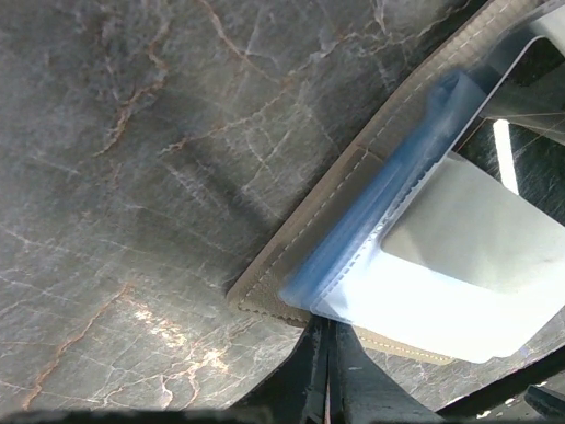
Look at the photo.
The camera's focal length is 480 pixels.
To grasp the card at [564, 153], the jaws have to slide right.
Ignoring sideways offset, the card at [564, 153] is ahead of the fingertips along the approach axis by 1.4cm.
